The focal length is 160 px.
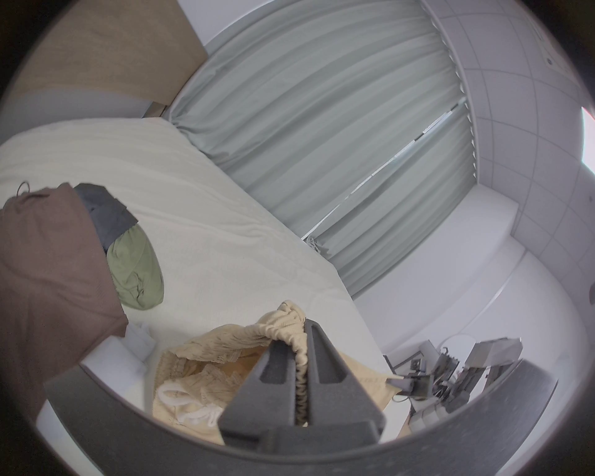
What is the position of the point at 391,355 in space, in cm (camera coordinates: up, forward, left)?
(-164.3, 173.0, -132.0)

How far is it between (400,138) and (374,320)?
2.12 metres

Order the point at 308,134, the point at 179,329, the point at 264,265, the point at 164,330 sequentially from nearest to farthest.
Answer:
the point at 164,330
the point at 179,329
the point at 264,265
the point at 308,134

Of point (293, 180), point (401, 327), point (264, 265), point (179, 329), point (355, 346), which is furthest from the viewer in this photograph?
point (401, 327)

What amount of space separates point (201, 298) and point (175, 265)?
93mm

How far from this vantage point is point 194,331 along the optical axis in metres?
0.23

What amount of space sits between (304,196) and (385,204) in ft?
2.63

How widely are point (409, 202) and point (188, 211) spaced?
188.9 centimetres

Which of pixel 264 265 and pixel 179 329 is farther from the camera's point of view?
pixel 264 265

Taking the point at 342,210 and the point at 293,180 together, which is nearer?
the point at 293,180

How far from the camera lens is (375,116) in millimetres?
970

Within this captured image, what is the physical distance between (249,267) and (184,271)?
0.23 m

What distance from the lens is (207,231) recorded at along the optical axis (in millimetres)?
458

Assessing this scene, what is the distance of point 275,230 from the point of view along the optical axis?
3.360 ft

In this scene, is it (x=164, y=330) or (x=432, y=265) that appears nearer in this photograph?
(x=164, y=330)

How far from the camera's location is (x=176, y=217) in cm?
37.6

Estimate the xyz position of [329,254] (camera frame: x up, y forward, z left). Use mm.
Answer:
(-168, 1640, -338)

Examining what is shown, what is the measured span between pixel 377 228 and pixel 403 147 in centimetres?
84.1

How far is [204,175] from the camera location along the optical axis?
0.69m

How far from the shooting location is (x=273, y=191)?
1171 millimetres

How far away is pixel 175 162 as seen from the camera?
1.748 feet

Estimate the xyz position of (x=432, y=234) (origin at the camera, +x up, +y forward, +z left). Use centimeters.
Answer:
(5.8, 184.3, -189.9)

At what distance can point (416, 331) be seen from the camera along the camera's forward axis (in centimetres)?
162.1
